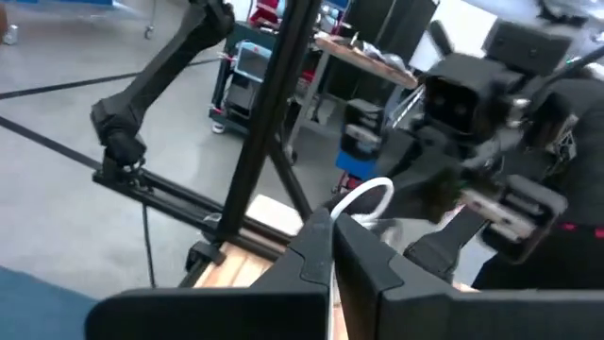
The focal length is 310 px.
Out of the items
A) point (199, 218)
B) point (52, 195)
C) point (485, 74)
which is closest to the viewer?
point (485, 74)

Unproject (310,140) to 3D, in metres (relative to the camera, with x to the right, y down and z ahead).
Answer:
(0.067, -0.313, 3.034)

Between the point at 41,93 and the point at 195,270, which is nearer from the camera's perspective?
the point at 195,270

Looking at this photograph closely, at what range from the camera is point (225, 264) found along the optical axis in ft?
1.739

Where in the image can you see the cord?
(352, 197)

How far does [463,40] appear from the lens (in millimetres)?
3951

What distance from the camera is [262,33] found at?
6.874 feet

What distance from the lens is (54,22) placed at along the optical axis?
3259 millimetres

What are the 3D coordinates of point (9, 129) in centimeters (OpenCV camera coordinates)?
(-163.8, -23.5, 169.1)

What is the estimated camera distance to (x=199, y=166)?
2.030 metres

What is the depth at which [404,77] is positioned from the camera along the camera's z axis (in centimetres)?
206.1

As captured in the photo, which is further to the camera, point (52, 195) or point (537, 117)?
point (52, 195)

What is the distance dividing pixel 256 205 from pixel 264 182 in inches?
55.53

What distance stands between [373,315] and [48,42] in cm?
386.4

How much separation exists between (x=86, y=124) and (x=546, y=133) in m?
2.393

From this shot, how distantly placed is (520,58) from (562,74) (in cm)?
3.3

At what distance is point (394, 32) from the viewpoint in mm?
3551

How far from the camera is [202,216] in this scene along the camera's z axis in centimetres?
58.1
